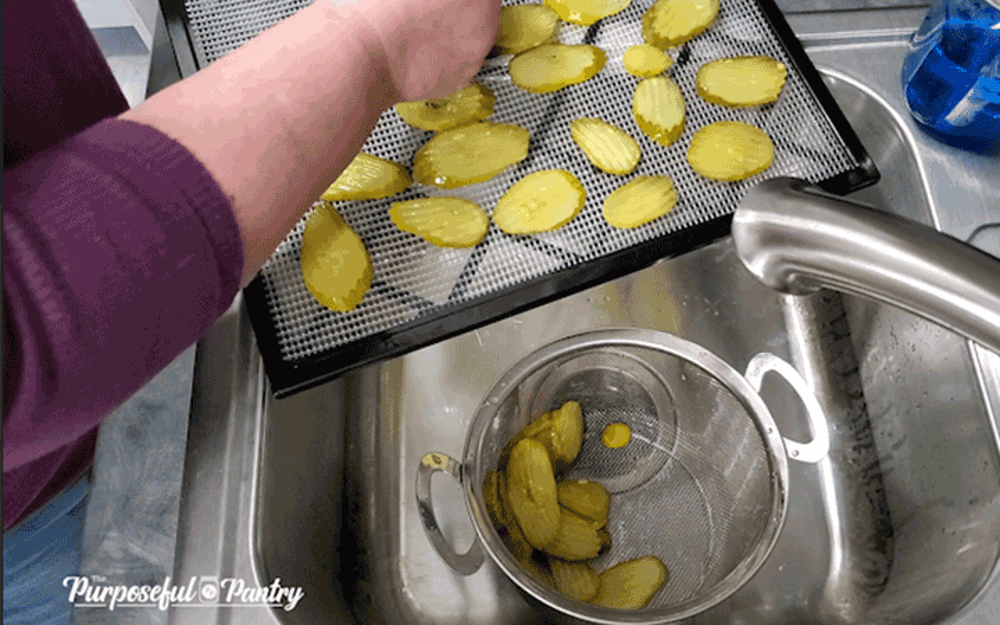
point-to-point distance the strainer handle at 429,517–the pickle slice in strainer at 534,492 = 3 in
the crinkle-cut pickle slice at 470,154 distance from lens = 24 in
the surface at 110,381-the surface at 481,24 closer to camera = the surface at 110,381
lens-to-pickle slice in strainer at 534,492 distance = 24 in
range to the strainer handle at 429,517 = 23 in
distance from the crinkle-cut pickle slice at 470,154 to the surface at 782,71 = 9 in
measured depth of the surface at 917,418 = 26 in
